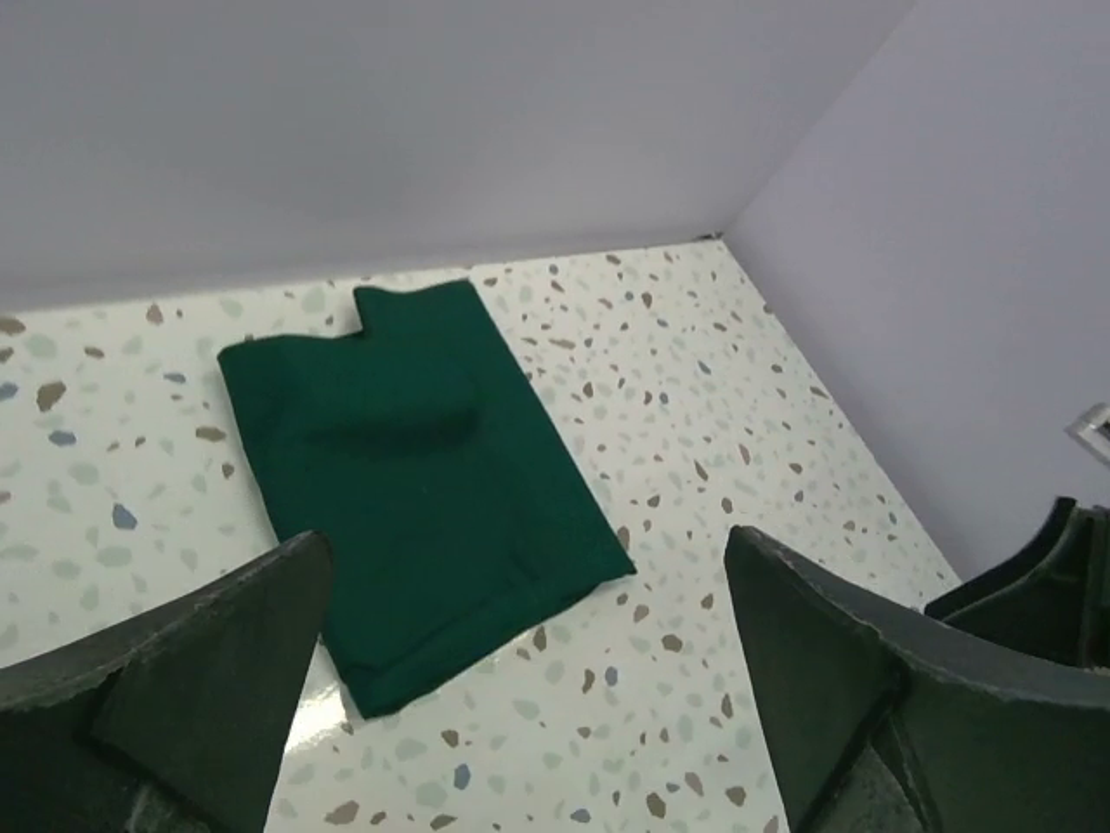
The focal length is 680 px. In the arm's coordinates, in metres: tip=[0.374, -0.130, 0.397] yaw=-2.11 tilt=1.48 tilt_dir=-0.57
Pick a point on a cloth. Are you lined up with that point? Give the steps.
Cloth: at (403, 438)
Spot straight below the gripper: (315, 784)
Error right in the picture ≈ 0.015 m
Error up in the picture ≈ 0.252 m
Picture right, in the arm's axes = (cos(yaw), sin(yaw)) = (cos(-2.11), sin(-2.11)) = (-0.513, -0.858)
Picture up, in the arm's axes = (-sin(yaw), cos(yaw)) = (0.858, -0.513)
Move = error right × picture right + error up × picture up = 0.015 × (-0.513, -0.858) + 0.252 × (0.858, -0.513) = (0.209, -0.142) m
New position = tip + move = (0.374, -0.130) + (0.209, -0.142) = (0.583, -0.272) m
Length of the move = √(0.209² + (-0.142)²) = 0.253 m
Lined up (within 0.02 m)? 0.253 ≥ 0.02, so no
